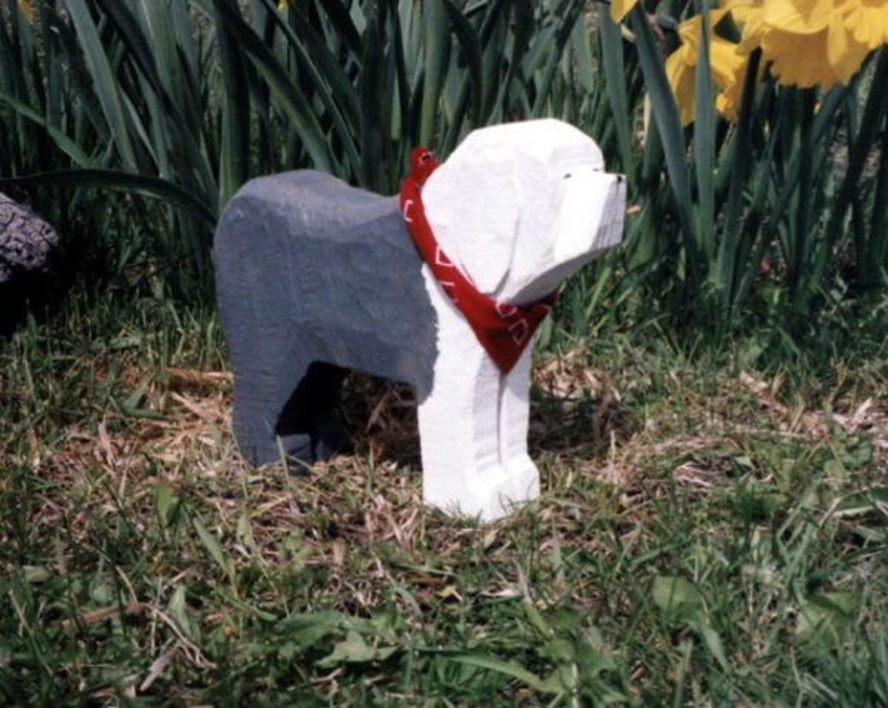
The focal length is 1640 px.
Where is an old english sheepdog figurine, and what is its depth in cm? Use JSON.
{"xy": [413, 298], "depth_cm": 117.5}
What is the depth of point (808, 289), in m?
1.482
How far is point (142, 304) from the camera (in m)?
1.493
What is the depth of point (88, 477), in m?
1.264
